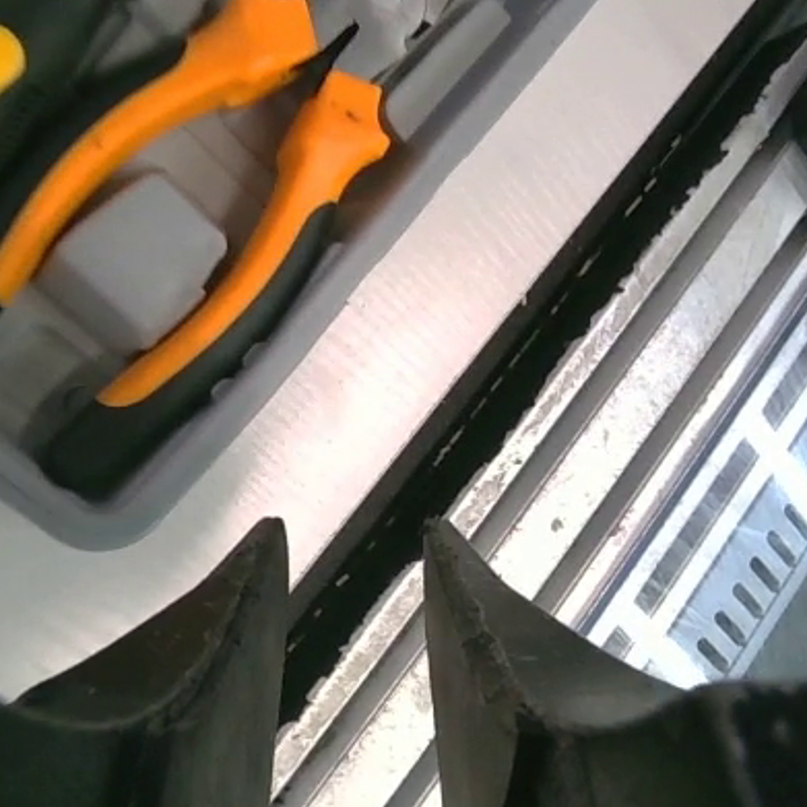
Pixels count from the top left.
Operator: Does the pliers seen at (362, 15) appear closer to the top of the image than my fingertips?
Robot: Yes.
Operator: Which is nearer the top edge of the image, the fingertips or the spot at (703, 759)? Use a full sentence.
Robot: The fingertips are closer to the top edge than the spot at (703, 759).
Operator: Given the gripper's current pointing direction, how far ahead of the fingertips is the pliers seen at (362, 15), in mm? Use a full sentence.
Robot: In the gripper's forward direction, the gap from the tips to the pliers seen at (362, 15) measures 102 mm.
